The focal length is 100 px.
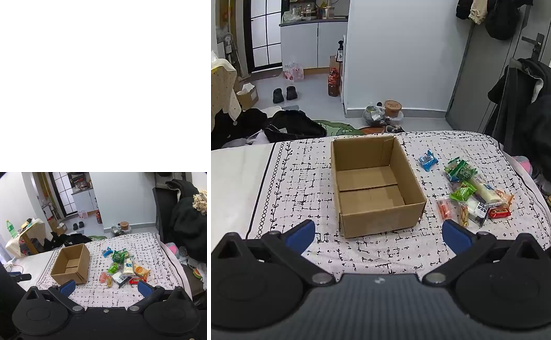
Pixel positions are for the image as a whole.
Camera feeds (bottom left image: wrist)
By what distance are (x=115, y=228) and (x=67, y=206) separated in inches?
95.39

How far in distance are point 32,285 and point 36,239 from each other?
1307mm

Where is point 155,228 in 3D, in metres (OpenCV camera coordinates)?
(0.852, -0.498, 1.463)

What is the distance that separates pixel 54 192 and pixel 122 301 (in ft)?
11.70

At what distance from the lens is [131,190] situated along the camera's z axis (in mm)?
1126

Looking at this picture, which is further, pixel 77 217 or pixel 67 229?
pixel 77 217

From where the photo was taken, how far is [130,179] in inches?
39.62

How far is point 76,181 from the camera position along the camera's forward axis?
2.14 metres

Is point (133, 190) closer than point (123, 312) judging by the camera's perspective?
No

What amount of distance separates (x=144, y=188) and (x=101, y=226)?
43.13 inches

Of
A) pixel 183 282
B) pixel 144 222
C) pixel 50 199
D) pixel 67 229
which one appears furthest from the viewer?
pixel 50 199

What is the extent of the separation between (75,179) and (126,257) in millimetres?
3025

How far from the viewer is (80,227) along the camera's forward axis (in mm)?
2019

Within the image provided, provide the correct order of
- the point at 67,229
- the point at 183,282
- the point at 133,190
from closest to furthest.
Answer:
the point at 183,282
the point at 133,190
the point at 67,229

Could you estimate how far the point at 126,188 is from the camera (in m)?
1.11

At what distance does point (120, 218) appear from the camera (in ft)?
4.87

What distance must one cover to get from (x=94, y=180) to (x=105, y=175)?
0.570 feet

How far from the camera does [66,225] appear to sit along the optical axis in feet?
7.90

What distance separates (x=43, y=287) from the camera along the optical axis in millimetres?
444

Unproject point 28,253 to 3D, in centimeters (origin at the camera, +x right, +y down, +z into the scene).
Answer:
(-133.9, -6.3, 123.9)

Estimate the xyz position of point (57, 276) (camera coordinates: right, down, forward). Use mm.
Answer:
(-222, 89, 396)

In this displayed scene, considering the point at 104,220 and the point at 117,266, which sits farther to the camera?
the point at 104,220

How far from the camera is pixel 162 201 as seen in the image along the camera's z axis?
1.273 ft
